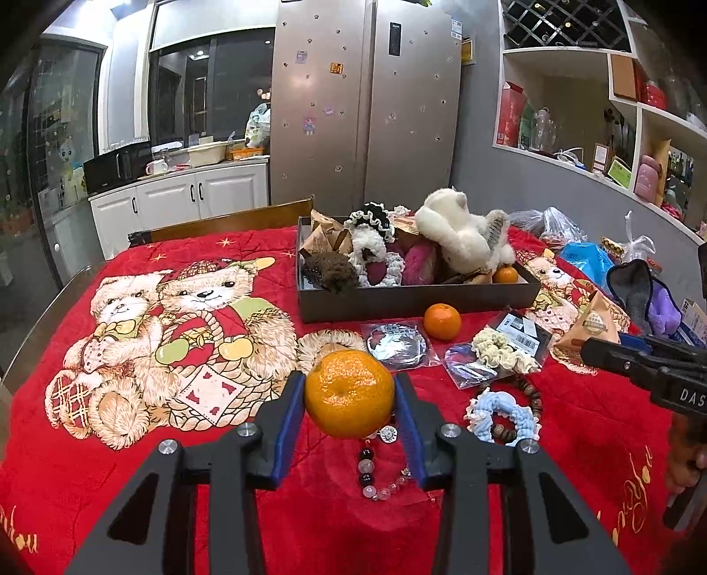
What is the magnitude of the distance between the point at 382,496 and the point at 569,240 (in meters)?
0.694

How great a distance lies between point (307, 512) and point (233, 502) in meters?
0.112

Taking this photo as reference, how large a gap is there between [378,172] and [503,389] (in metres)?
1.197

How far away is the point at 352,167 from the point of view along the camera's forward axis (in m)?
1.144

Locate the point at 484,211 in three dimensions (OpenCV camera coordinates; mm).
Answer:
(653, -448, 1131)

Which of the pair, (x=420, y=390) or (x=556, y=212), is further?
(x=556, y=212)

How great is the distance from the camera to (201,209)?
1.442 meters

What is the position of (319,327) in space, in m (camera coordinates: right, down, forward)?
(-0.029, 0.023, 0.268)

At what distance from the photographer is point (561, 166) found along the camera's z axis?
0.641 meters

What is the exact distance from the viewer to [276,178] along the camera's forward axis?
110.6 cm

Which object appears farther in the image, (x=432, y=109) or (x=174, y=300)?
(x=432, y=109)

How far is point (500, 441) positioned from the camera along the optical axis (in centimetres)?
16.5

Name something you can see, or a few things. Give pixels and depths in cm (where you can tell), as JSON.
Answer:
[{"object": "dark tray", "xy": [411, 301], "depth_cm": 27.4}, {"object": "white plush toy", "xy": [454, 234], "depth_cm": 27.4}, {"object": "red bear-print cloth", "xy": [132, 464]}, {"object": "round mirror packet", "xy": [395, 345]}, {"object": "blue scrunchie", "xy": [499, 415], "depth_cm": 18.4}, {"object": "clear bead bracelet", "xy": [380, 473]}]

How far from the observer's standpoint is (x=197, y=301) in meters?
0.288

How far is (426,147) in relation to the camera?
3.716ft

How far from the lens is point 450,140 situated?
112.6 centimetres

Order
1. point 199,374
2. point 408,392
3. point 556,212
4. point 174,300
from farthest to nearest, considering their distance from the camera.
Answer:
point 556,212
point 174,300
point 199,374
point 408,392

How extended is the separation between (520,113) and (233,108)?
181.0 centimetres
